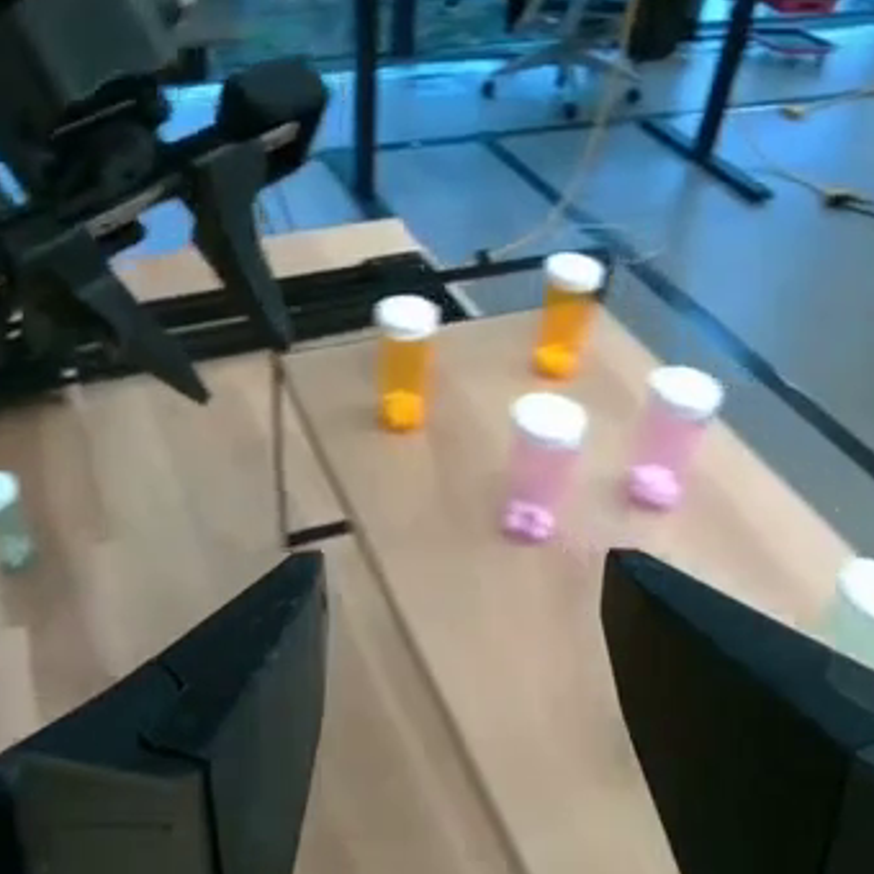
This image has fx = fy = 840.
Does the TCP fall short of the white cap at (551, 417) after 420 mm along its heading? (Y/N)
N.
L/R offset to the white cap at (551, 417) from the tips? Use mm. Reply in plain English.
Around 47 mm right.
distance camera the pink bottle at (682, 404)
Use mm. Reply in plain English.
Close to 335 mm.
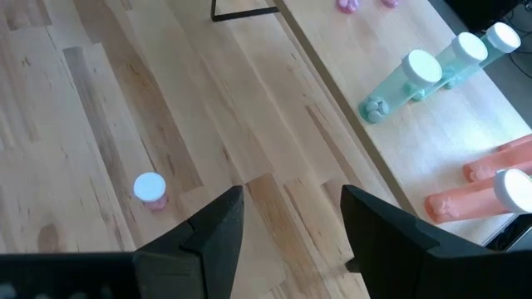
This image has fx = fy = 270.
Does the TCP fall short of the white cap at (150, 185) after 56 mm along its heading? (Y/N)
Y.
L/R offset to the pink bottle at (497, 195) from the tips? Use mm. Reply in plain English.
Around 121 mm right.
distance camera the pink bottle at (497, 195)
Use mm. Reply in plain English.
Close to 155 mm.
